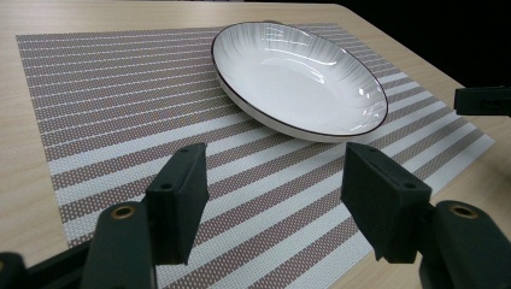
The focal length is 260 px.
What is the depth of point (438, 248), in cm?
6.2
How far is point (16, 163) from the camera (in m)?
0.156
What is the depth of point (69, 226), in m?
0.141
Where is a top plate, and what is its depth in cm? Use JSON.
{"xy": [295, 81], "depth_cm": 29.5}
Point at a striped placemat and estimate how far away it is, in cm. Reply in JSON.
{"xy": [130, 99], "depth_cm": 21.5}
